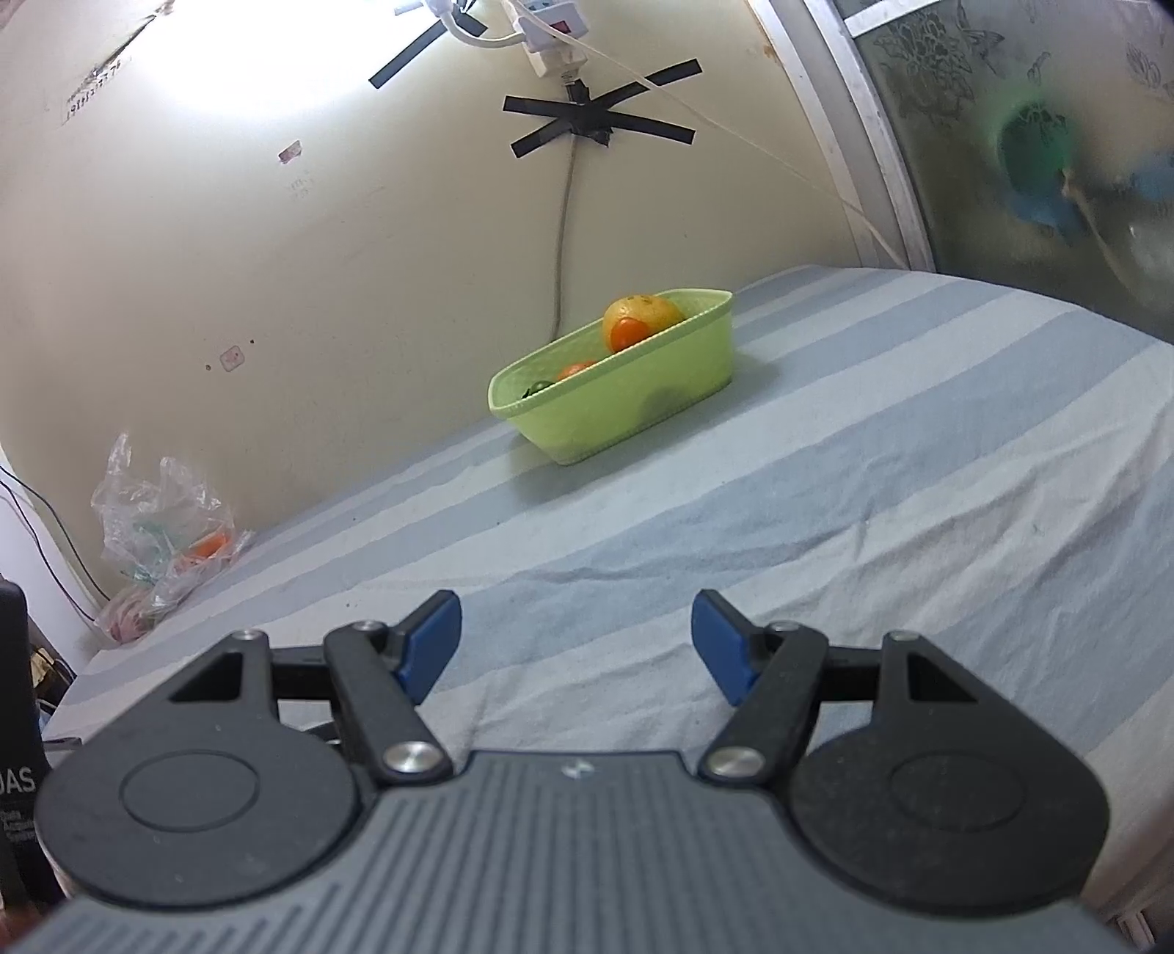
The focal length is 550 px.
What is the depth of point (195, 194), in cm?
47.6
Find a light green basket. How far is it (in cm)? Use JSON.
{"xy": [624, 412], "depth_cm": 32.6}
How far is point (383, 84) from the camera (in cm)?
45.8
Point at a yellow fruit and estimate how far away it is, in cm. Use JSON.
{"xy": [650, 312], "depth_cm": 39.8}
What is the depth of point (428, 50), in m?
0.447
